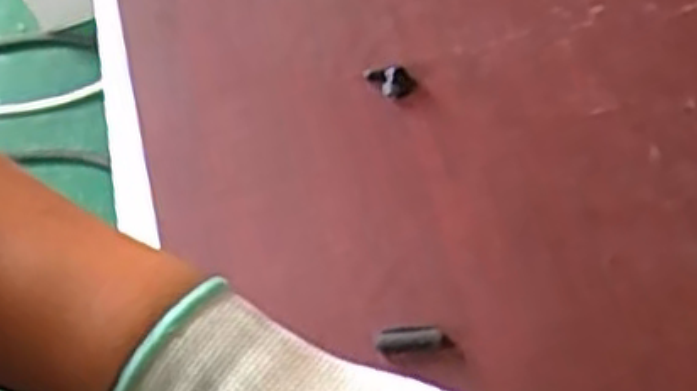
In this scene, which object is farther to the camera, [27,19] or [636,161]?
[27,19]

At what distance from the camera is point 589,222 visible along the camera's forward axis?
68.4cm

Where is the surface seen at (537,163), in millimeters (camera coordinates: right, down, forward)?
(124, -21, 703)

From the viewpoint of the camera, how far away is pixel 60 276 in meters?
0.332

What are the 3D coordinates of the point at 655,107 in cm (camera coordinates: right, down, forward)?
(20.6, -5.9, 71.5)

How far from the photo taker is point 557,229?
682 mm

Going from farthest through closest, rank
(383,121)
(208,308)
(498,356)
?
(383,121) > (498,356) > (208,308)

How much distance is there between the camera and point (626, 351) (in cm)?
64.9

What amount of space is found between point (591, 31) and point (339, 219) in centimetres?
22.4

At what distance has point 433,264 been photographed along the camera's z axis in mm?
677

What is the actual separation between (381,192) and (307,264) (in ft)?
0.232

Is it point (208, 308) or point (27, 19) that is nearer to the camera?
point (208, 308)

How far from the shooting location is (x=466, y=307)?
667 mm

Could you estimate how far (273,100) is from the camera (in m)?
0.735

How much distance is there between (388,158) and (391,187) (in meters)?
0.022

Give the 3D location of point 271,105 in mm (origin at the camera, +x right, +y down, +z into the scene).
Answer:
(-53, -62, 735)

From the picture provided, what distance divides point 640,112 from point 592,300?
0.455ft

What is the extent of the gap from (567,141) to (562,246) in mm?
76

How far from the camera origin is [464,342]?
2.164ft

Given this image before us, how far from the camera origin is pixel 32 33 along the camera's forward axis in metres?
1.566

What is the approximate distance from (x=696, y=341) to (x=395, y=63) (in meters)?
0.273

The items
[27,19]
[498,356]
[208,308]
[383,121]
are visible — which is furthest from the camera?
[27,19]
